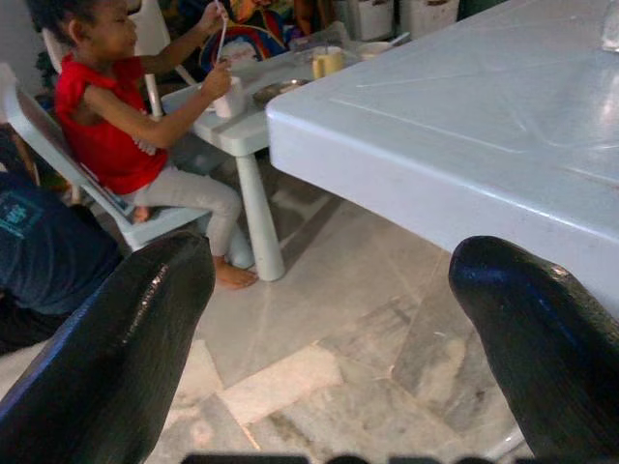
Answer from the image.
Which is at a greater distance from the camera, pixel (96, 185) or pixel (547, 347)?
Pixel (96, 185).
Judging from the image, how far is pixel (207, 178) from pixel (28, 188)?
16.2 inches.
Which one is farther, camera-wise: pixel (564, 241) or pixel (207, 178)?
Pixel (207, 178).
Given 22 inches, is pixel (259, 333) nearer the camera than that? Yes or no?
No.
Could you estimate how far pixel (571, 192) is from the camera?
6.3 inches.
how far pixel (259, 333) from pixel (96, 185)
21.1 inches.
